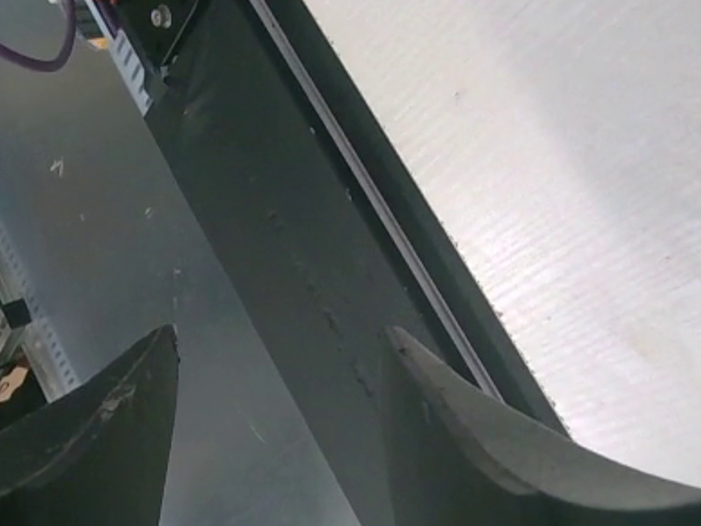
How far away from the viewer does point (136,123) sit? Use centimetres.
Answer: 48.3 centimetres
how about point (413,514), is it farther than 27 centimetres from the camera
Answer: no
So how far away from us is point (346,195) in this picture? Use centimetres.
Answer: 36.6 centimetres
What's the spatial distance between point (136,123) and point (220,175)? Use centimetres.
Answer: 9.9 centimetres
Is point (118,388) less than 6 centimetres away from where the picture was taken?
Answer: no
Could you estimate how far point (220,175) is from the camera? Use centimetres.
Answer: 43.0 centimetres
